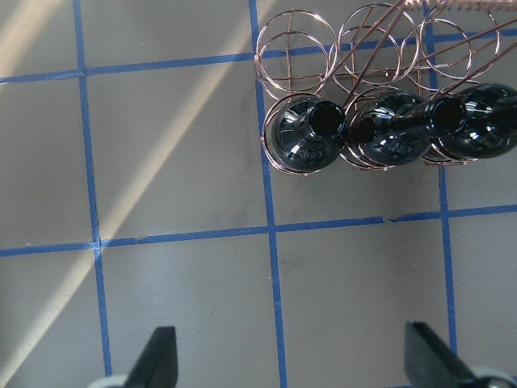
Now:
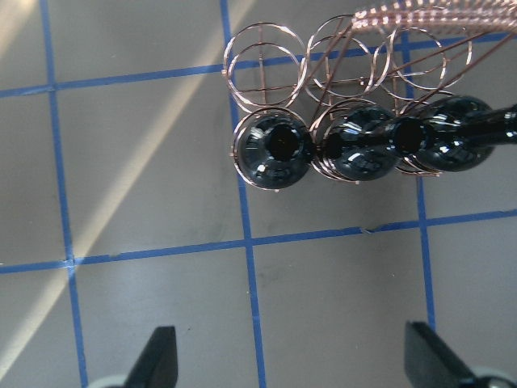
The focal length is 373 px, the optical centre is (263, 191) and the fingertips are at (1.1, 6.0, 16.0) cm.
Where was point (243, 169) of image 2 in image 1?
[274, 152]
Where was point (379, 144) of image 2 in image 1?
[416, 126]
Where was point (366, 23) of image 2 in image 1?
[411, 1]
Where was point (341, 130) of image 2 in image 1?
[373, 115]
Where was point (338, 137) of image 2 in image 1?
[371, 122]
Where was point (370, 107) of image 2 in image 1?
[401, 92]
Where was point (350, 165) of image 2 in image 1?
[381, 149]
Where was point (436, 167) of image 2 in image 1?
[465, 154]
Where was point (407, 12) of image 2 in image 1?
out of view
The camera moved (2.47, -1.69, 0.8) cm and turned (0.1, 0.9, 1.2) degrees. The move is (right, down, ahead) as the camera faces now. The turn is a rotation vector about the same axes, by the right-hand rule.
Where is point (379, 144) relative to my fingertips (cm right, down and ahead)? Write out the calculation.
Match in image 1: (416, 126)
Lens distortion: small
Without the rotation = (416, 126) rotated by (-0.1, -0.9, -1.2) degrees = (408, 124)
Disparity in x = 408 − 379 = 29 px
Pixels from centre = 408 − 263 = 145 px
Depth = (focal length × move right − pixels from centre × move ahead) ÷ disparity = (373 × 2.47 − 145 × 0.8) ÷ 29 = (921.31 − 116) ÷ 29 = 805.31 ÷ 29 = 27.8 cm
Right of the camera = (x − centre x) × depth ÷ focal length = (379 − 263) × 27.8 ÷ 373 = 8.6 cm
Down from the camera = (y − centre y) × depth ÷ focal length = (144 − 191) × 27.8 ÷ 373 = -3.5 cm
Offset = (right, down, depth) − fingertips = (8.6, -3.5, 27.8) − (1.1, 6.0, 16.0) = (7.5, -9.5, 11.8) cm
Between the fingers? no
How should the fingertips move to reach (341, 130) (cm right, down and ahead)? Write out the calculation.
Match in image 1: (373, 115)
Lens distortion: small
Without the rotation = (373, 115) rotated by (-0.1, -0.9, -1.2) degrees = (365, 114)
Disparity in x = 365 − 341 = 24 px
Pixels from centre = 365 − 263 = 102 px
Depth = (focal length × move right − pixels from centre × move ahead) ÷ disparity = (373 × 2.47 − 102 × 0.8) ÷ 24 = (921.31 − 81.6) ÷ 24 = 839.71 ÷ 24 = 35.0 cm
Right of the camera = (x − centre x) × depth ÷ focal length = (341 − 263) × 35.0 ÷ 373 = 7.3 cm
Down from the camera = (y − centre y) × depth ÷ focal length = (130 − 191) × 35.0 ÷ 373 = -5.7 cm
Offset = (right, down, depth) − fingertips = (7.3, -5.7, 35.0) − (1.1, 6.0, 16.0) = (6.2, -11.7, 19.0) cm
Between the fingers? no
